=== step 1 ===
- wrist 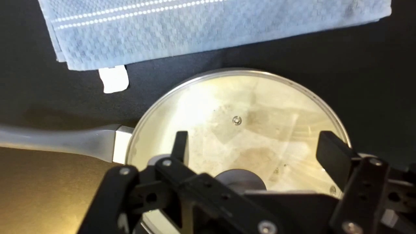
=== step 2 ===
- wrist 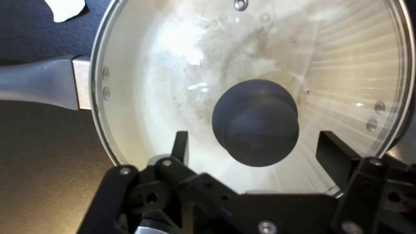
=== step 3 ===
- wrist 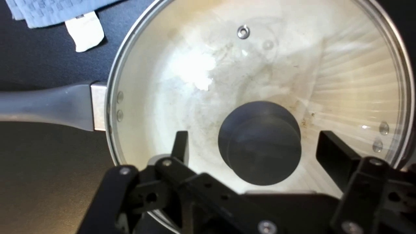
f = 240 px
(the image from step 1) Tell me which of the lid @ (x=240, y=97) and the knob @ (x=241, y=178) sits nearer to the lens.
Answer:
knob
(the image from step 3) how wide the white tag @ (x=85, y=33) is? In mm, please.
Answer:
36
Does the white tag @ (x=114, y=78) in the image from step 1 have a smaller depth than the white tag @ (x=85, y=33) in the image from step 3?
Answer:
No.
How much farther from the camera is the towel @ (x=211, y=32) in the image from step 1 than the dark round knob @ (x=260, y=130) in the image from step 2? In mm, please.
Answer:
137
